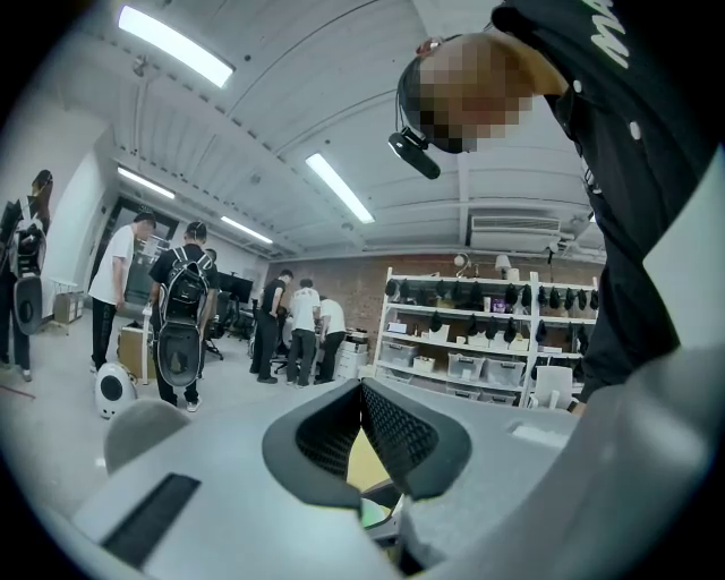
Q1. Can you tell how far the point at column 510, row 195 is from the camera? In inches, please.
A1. 63.9

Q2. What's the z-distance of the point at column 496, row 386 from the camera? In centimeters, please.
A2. 156.1

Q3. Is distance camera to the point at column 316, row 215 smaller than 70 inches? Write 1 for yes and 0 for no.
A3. 0

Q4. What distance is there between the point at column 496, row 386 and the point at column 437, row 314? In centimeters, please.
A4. 116.8

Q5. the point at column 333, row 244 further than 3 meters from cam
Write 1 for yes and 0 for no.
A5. 1

